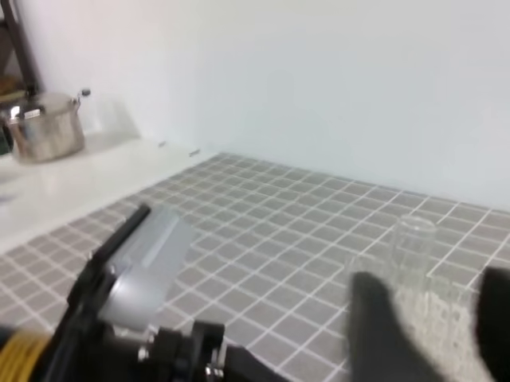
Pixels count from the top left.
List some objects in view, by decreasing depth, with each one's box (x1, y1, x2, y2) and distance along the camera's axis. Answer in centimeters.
stainless steel pot: [2, 89, 90, 163]; 118.0 cm
clear drinking glass: [386, 216, 437, 289]; 63.0 cm

